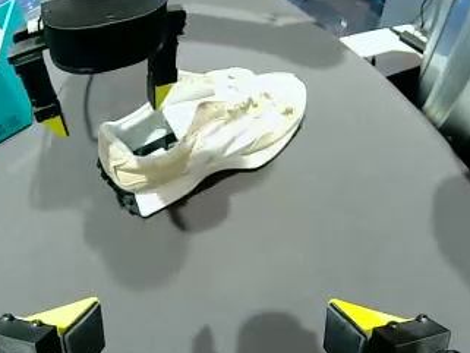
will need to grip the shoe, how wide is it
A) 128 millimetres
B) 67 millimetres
A
